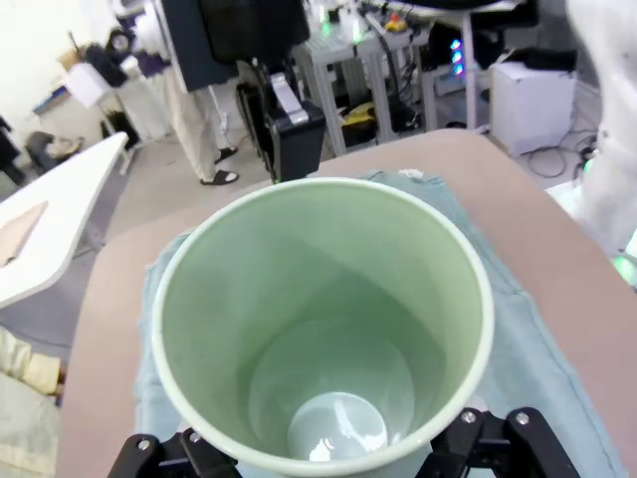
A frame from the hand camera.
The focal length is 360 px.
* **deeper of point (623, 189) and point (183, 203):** Point (183, 203)
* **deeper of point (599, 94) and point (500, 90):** Point (599, 94)
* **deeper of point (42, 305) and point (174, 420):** Point (42, 305)
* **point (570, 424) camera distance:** 0.2 m
